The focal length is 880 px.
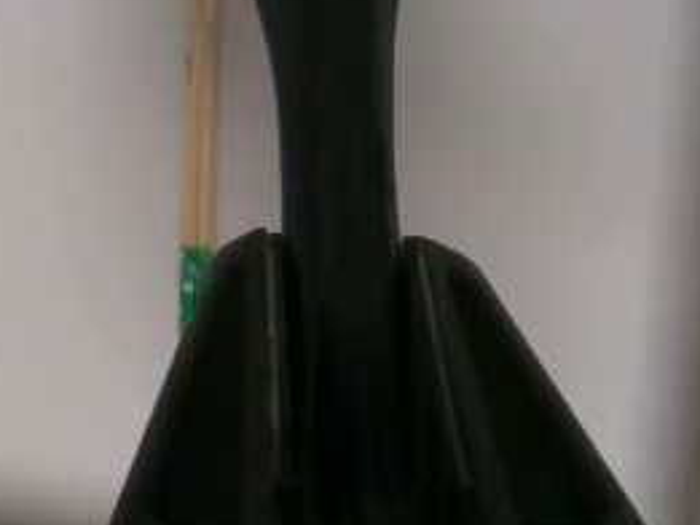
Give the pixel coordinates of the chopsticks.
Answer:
(202, 103)

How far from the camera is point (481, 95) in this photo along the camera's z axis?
350mm

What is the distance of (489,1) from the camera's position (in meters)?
0.351

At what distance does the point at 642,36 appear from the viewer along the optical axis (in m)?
0.345

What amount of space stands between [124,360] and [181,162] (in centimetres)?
8.5

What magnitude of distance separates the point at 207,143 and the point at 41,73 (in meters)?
0.079

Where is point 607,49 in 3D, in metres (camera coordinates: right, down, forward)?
(0.097, -0.081, 0.346)

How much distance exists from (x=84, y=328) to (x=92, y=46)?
118 mm

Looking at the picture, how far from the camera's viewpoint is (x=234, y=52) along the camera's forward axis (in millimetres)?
356

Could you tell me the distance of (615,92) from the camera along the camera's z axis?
0.346 metres

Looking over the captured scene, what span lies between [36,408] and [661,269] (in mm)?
258

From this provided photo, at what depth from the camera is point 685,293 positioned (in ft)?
1.109

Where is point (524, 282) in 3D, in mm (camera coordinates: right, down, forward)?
(66, 8, 346)

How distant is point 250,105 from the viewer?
35.6cm

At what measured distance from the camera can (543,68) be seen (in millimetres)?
349
